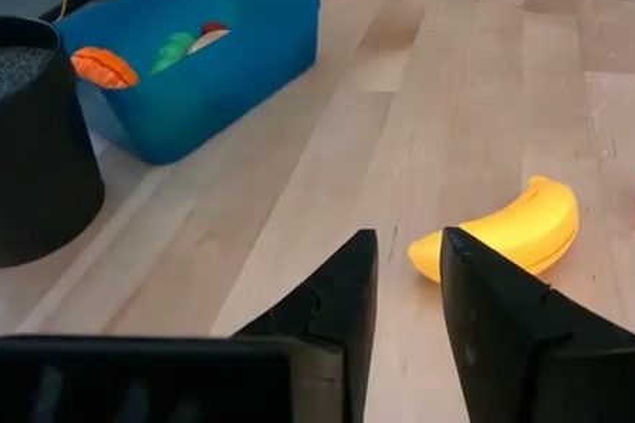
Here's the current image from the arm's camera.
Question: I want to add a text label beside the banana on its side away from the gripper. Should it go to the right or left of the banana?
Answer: right

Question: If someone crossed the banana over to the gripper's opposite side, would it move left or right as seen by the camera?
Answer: left

